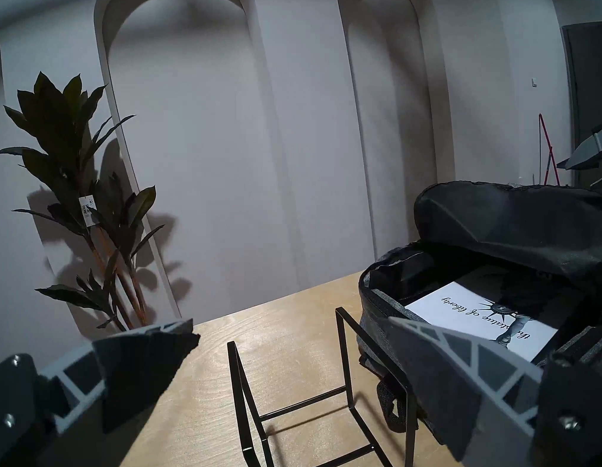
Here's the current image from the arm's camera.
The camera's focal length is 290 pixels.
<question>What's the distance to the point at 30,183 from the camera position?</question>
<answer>Roughly 3.7 ft.</answer>
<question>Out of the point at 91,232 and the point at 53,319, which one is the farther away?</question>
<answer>The point at 53,319.</answer>
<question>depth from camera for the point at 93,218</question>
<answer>Roughly 3.7 ft.</answer>
